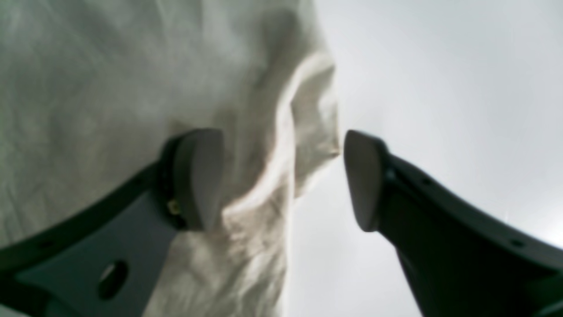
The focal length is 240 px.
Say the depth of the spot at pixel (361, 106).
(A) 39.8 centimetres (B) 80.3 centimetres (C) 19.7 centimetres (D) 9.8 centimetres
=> (C) 19.7 centimetres
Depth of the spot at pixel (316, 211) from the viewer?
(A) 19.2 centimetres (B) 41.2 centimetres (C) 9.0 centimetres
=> (A) 19.2 centimetres
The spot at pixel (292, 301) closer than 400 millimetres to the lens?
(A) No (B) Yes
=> (B) Yes
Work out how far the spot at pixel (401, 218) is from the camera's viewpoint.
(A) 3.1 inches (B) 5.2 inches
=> (A) 3.1 inches
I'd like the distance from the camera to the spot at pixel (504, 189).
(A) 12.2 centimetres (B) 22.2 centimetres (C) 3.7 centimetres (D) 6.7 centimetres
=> (B) 22.2 centimetres
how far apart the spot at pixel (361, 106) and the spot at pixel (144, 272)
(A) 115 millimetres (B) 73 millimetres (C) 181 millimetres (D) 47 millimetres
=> (C) 181 millimetres
